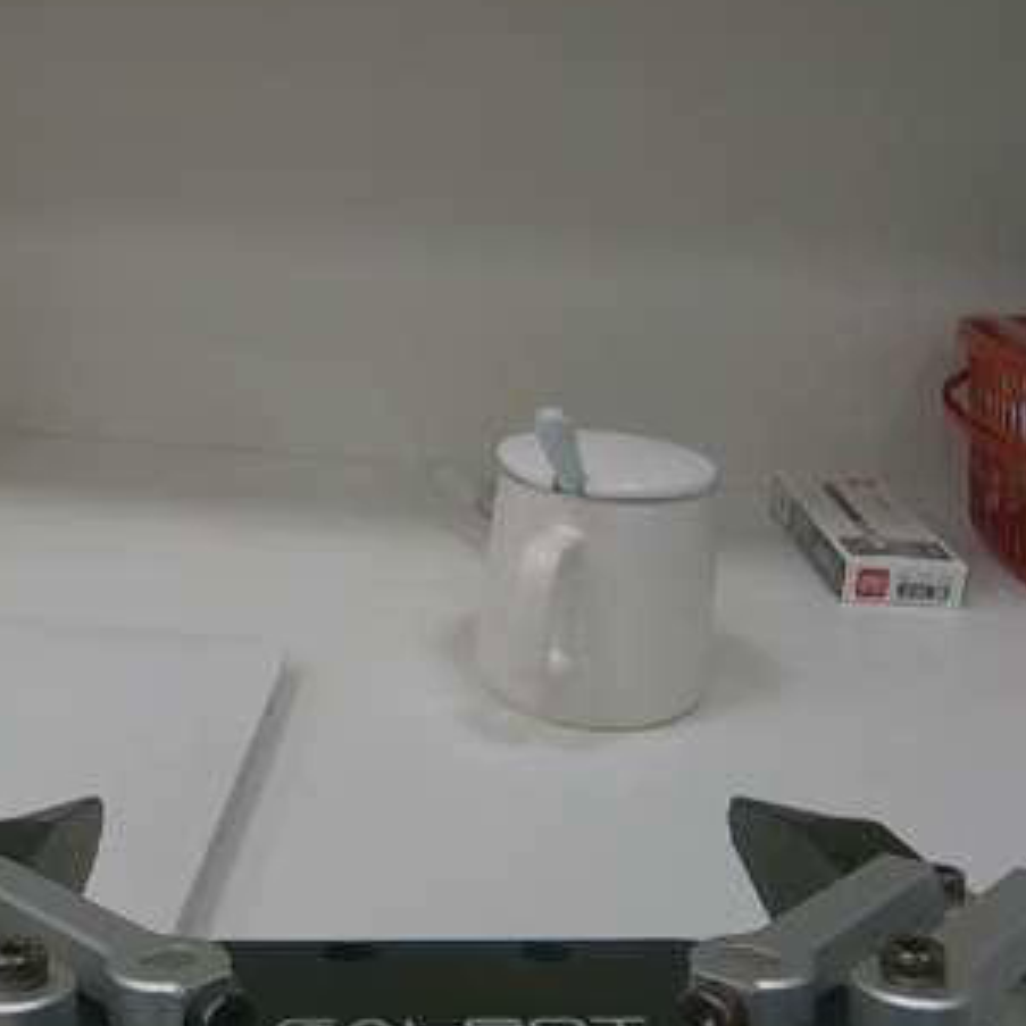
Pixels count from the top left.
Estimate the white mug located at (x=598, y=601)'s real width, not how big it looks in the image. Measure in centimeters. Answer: Approximately 8.4 centimeters.
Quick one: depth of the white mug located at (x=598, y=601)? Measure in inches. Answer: Approximately 19.2 inches.
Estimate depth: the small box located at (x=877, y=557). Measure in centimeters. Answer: Approximately 63.7 centimeters.
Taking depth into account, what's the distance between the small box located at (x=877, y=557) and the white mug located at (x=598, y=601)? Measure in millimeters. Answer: Approximately 219 millimeters.
